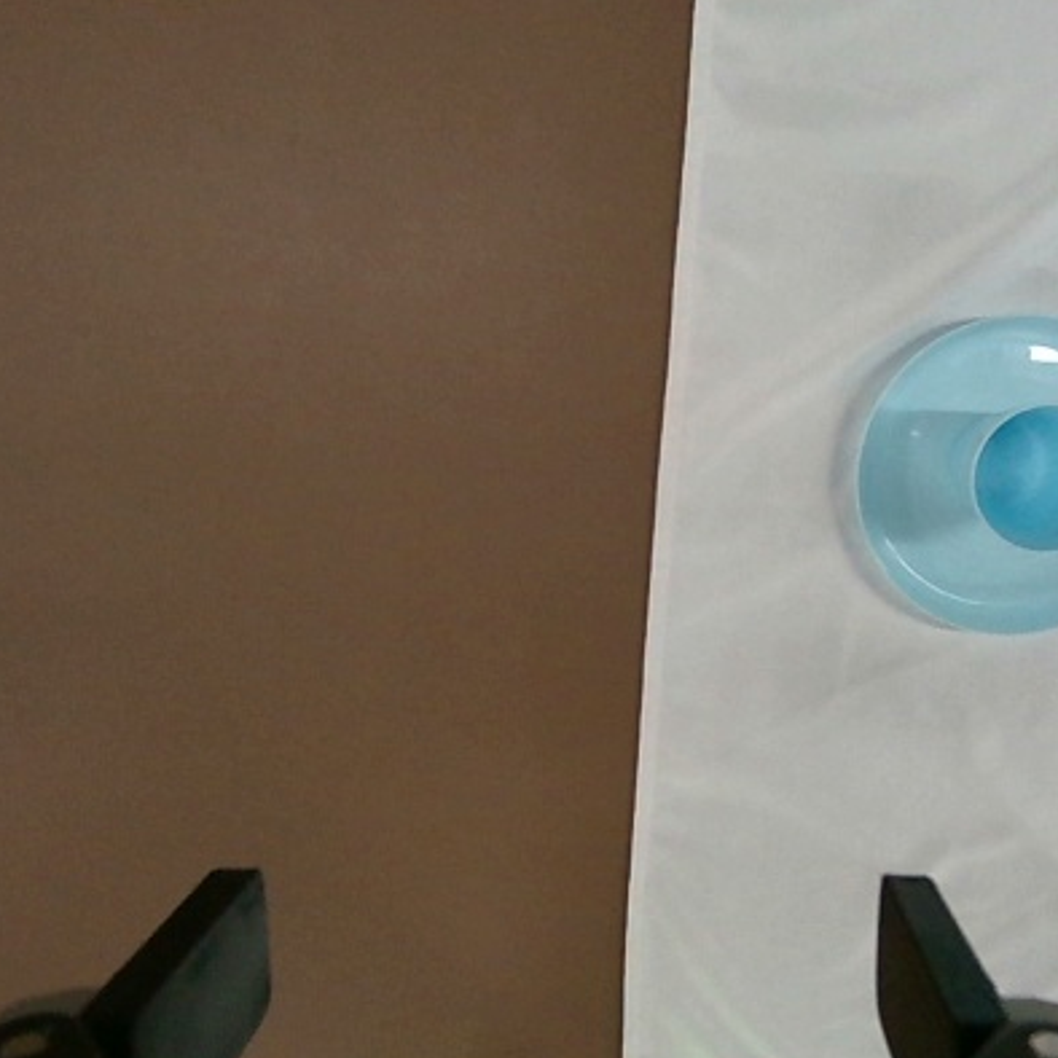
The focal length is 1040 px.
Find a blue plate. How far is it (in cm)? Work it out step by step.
Position in the image: (959, 570)
Edges: (1017, 318), (1017, 632)
Size in the image = 632 − 318 = 314 px
True size ≈ 18.4 cm
Distance from the camera = focal length × true size ÷ size in the image = 1040 × 18.4 ÷ 314 = 60.9 cm
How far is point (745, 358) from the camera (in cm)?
60.2
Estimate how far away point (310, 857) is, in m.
0.666
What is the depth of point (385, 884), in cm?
66.8
